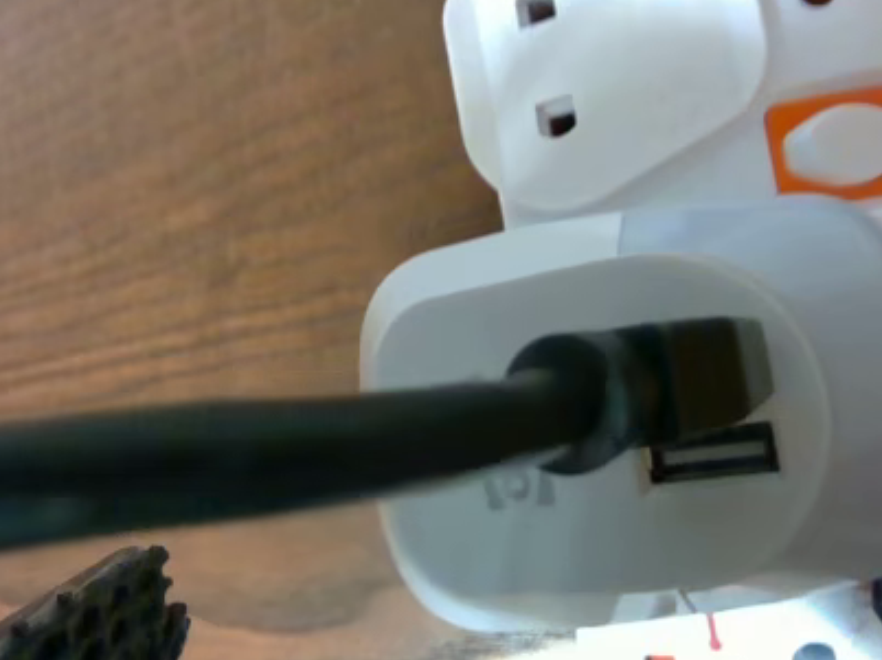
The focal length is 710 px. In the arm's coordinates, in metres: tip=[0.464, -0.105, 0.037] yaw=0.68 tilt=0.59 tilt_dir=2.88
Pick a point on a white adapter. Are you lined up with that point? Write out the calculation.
White adapter: at (523, 542)
Where the gripper would land: (492, 589)
Error right in the image ≈ 0.008 m
Error up in the image ≈ 0.009 m
Image right, in the arm's axes = (cos(yaw), sin(yaw)) = (cos(0.68), sin(0.68)) = (0.778, 0.629)
Image up, in the arm's axes = (-sin(yaw), cos(yaw)) = (-0.629, 0.778)
Move = error right × image right + error up × image up = 0.008 × (0.778, 0.629) + 0.009 × (-0.629, 0.778) = (0.001, 0.012) m
New position = tip + move = (0.464, -0.105) + (0.001, 0.012) = (0.465, -0.093) m
Length of the move = √(0.001² + 0.012²) = 0.012 m
Lined up (within 0.02 m)? 0.012 < 0.02, so yes
